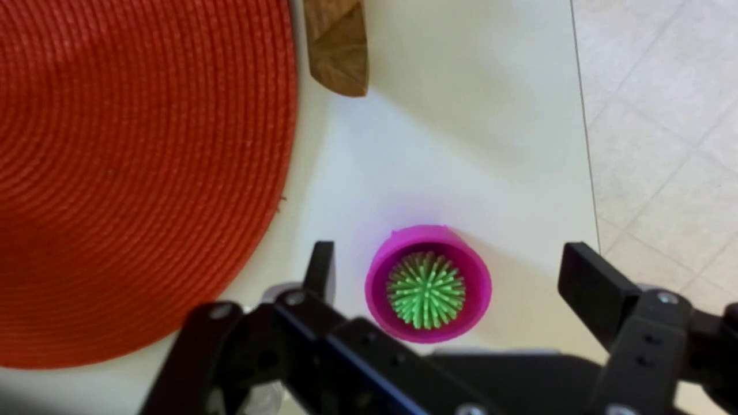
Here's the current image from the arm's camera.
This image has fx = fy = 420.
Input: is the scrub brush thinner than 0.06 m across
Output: Yes
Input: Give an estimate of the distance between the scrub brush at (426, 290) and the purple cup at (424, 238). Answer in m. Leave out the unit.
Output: 0.027
